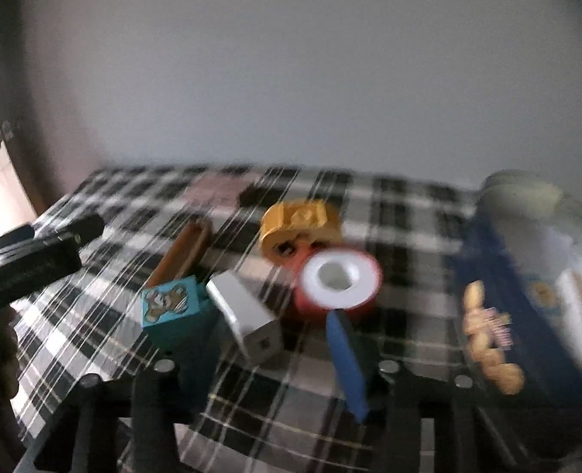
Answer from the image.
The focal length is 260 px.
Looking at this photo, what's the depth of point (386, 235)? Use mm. 229mm
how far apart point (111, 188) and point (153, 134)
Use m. 0.117m
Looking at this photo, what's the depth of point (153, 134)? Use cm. 38.1cm
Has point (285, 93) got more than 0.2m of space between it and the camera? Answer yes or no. Yes
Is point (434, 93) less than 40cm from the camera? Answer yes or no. Yes
